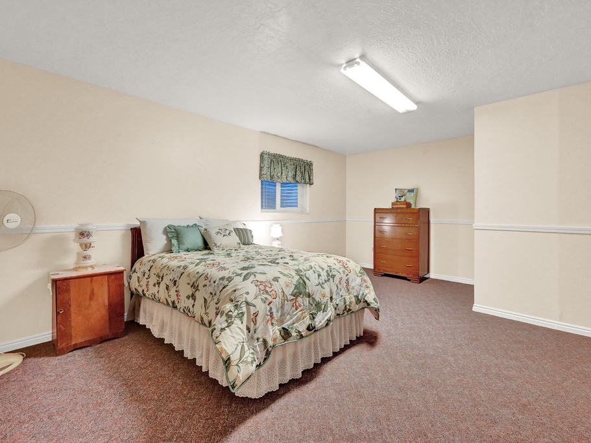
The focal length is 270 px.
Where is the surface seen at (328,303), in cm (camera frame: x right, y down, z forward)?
(27, 64, 215)

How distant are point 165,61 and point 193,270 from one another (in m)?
1.78

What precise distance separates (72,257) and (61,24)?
6.30ft

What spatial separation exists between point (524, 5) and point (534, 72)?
1061 mm

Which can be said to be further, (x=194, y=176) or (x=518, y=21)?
(x=194, y=176)

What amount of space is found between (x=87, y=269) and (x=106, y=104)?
166 centimetres

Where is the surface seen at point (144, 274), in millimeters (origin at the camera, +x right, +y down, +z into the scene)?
(-1446, 505, 2699)

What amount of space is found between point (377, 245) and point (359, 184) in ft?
4.91

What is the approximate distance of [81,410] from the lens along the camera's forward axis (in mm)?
1632

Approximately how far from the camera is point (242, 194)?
4.13 m

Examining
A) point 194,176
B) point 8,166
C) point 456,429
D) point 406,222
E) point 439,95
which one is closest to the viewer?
point 456,429

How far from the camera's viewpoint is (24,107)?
2.46 m

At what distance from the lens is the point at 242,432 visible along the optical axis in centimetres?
144

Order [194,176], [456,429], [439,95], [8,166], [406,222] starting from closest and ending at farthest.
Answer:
[456,429] → [8,166] → [439,95] → [194,176] → [406,222]

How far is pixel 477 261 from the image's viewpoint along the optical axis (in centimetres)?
319

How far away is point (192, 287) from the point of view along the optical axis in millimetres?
2058

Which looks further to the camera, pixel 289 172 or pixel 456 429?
pixel 289 172

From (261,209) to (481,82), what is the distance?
3220 mm

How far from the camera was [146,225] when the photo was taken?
2952mm

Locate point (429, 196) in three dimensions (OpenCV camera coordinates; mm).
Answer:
(2422, -455, 4830)

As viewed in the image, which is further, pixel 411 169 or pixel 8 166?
pixel 411 169

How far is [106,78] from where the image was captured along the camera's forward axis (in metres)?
2.67

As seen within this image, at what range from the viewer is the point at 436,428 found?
1432 mm
